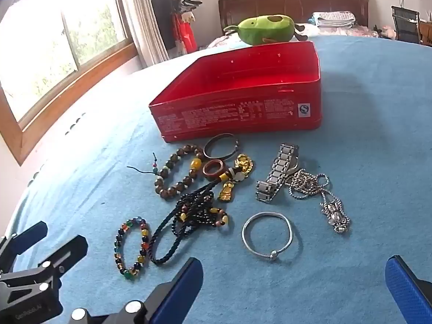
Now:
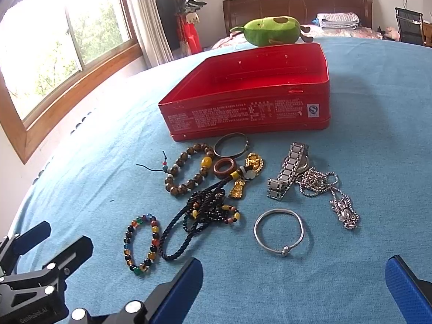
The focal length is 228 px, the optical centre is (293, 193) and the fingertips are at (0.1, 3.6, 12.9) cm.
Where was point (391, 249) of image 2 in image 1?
[382, 254]
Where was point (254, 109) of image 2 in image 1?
[244, 109]
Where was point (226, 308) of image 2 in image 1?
[213, 313]
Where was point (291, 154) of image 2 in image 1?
[280, 155]
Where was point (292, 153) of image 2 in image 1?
[282, 154]
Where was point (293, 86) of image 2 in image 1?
[284, 85]
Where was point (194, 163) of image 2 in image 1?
[184, 165]
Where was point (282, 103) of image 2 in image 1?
[272, 102]
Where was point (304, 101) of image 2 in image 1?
[294, 100]
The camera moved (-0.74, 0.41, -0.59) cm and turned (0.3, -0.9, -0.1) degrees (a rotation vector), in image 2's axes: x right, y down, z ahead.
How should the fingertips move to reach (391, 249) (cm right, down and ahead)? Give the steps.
In image 1: (382, 254)
Lens distortion: too large to triangulate
Depth by eye: about 18.8 cm
Right of the camera: about 8.8 cm
Down from the camera: about 5.0 cm
From the fingertips = (right, down, depth) - fingertips = (8.8, 5.0, 18.8) - (0.1, 3.6, 12.9) = (8.7, 1.4, 5.9) cm
Is that point where the fingertips would close? no
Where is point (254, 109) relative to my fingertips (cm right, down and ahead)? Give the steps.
In image 1: (244, 109)
Lens distortion: small
Corrected for the turn = (244, 109) rotated by (-0.3, 0.9, 0.1) degrees = (248, 111)
Shift in x = 248 - 254 = -6 px, too small to triangulate
Depth by eye: about 27.8 cm
Right of the camera: about -5.1 cm
Down from the camera: about -10.9 cm
From the fingertips = (right, down, depth) - fingertips = (-5.1, -10.9, 27.8) - (0.1, 3.6, 12.9) = (-5.2, -14.5, 14.9) cm
Is that point where the fingertips would close? no
